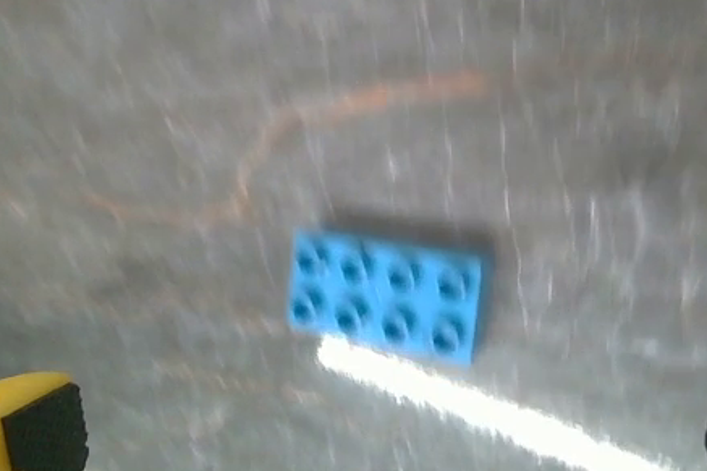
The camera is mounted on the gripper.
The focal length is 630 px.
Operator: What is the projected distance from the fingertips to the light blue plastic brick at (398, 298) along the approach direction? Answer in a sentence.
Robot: Along where the gripper points, the separation between its tips and the light blue plastic brick at (398, 298) is 9.2 cm.
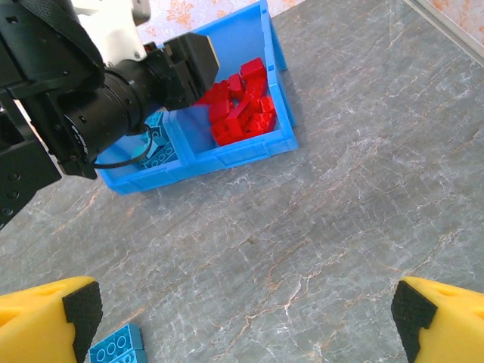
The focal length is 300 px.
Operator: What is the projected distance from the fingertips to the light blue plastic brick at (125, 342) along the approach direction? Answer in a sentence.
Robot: Along where the gripper points, the separation between its tips and the light blue plastic brick at (125, 342) is 16.9 cm.
